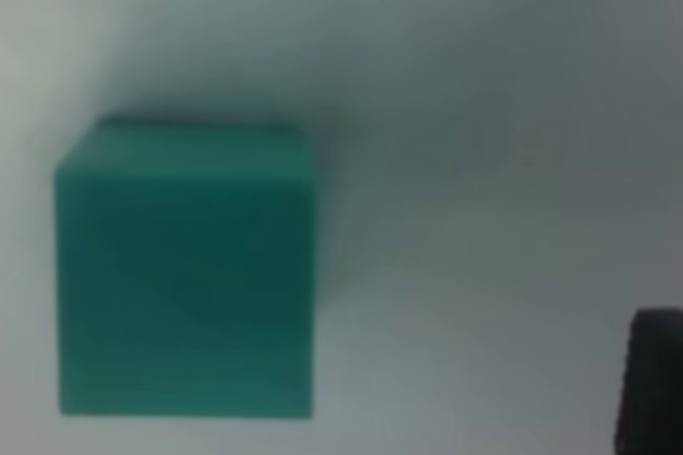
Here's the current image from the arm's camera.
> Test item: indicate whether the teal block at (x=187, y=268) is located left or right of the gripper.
Left
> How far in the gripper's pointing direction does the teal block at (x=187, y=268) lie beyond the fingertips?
34mm
